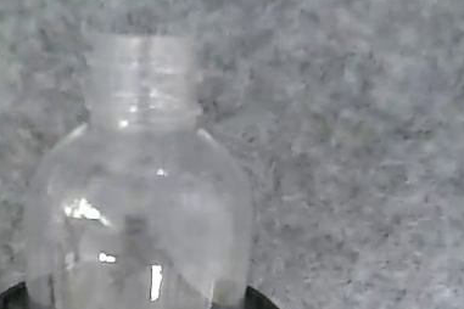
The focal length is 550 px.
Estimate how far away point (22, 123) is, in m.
0.112
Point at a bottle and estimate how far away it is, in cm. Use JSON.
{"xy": [140, 207], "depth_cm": 11.2}
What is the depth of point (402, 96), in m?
0.115
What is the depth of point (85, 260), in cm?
11.5
